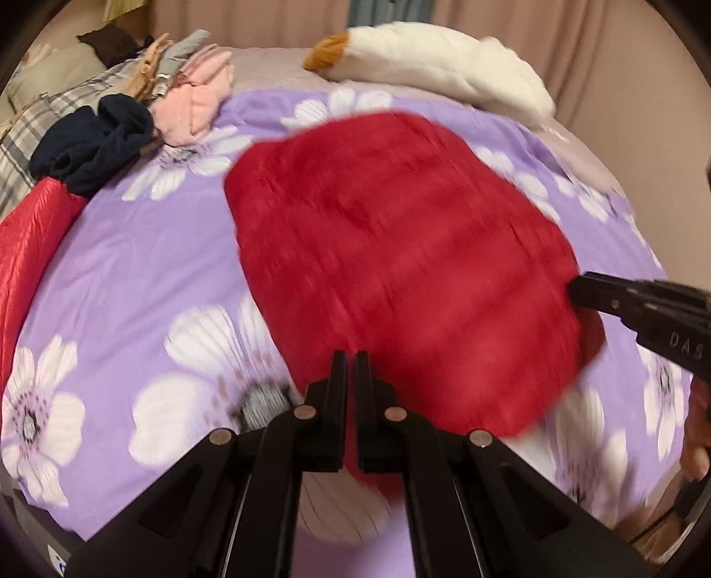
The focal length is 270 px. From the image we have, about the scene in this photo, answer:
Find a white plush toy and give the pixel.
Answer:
(445, 62)

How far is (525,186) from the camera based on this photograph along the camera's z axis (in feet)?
1.423

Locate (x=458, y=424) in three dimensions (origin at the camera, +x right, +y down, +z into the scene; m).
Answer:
(0.047, 0.060, 0.111)

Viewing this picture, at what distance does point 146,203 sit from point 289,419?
40.6cm

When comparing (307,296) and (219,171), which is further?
(219,171)

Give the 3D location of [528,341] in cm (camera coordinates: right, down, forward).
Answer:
(9.0, 2.5, 12.3)

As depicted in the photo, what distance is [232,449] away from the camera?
0.060 m

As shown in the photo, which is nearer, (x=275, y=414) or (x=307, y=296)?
(x=307, y=296)

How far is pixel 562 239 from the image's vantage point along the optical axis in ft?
0.500

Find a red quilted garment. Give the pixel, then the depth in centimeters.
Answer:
(400,267), 13.8 centimeters

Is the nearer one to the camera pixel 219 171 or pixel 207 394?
pixel 207 394

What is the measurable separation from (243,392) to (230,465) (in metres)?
0.149

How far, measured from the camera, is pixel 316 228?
16.9cm

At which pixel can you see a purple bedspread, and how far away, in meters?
(133, 249), 0.256 meters

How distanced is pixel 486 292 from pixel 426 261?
35 mm

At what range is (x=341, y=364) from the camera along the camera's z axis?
0.106 metres

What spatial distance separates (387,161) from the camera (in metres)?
0.165

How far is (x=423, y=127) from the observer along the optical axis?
0.582 feet

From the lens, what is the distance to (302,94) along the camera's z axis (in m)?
0.451

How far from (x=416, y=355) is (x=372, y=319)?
28mm
